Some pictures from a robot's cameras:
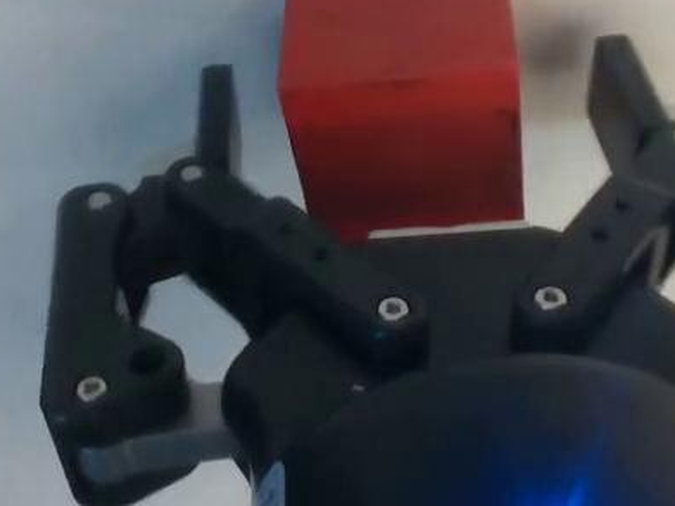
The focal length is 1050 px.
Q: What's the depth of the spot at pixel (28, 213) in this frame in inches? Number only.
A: 12.1
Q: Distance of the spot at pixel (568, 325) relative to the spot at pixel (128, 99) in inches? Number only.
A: 6.8
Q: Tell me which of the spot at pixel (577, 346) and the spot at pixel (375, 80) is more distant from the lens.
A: spot at pixel (375, 80)
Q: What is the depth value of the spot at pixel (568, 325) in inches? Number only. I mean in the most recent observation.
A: 5.2
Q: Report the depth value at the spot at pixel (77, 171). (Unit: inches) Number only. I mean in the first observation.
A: 11.6
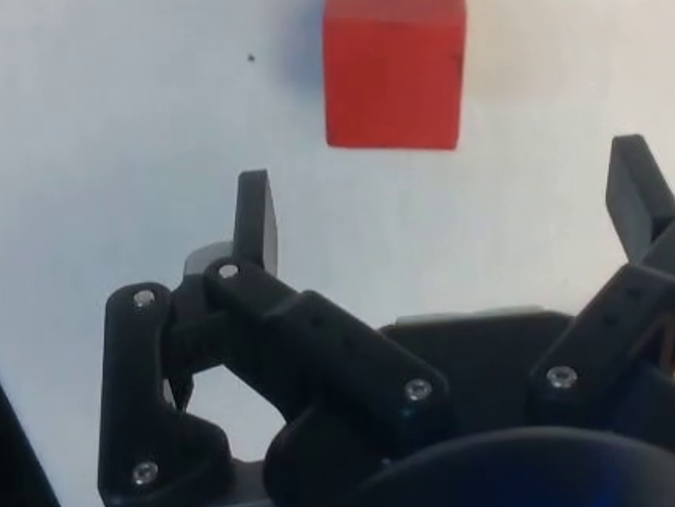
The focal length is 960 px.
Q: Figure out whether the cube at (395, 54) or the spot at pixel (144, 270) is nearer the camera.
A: cube at (395, 54)
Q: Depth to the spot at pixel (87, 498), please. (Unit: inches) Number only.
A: 22.4
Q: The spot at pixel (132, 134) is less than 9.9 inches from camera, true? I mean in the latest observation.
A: no
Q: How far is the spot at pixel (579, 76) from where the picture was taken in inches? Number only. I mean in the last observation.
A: 15.0
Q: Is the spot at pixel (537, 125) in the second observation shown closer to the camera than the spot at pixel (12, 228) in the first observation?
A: no
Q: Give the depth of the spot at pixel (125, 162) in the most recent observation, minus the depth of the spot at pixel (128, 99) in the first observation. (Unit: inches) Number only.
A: 5.7
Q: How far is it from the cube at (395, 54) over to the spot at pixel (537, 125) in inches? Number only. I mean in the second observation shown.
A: 3.8
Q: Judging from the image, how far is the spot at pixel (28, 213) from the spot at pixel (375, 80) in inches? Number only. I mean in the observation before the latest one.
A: 5.9
